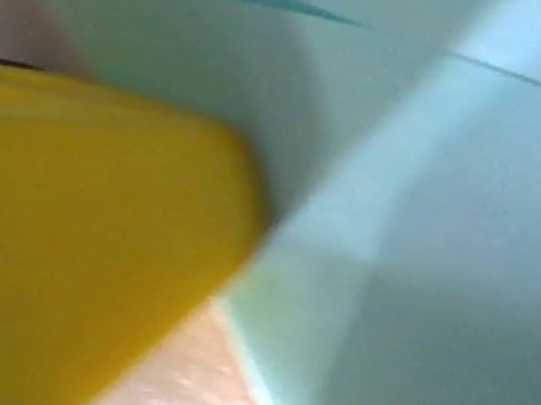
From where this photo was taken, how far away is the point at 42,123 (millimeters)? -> 67mm
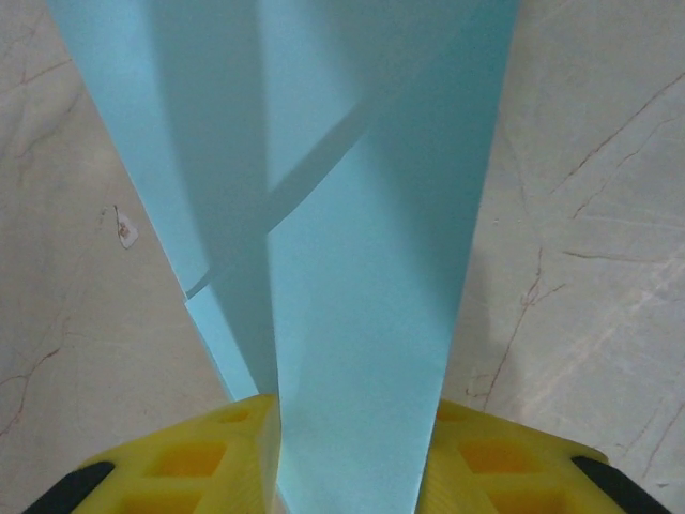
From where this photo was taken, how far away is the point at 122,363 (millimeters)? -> 111mm
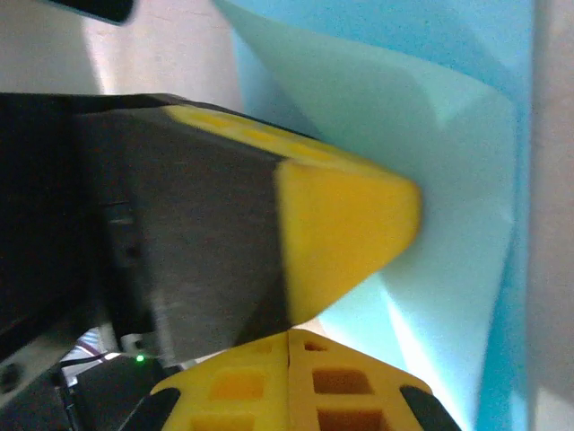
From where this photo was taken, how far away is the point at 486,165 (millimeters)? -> 76mm
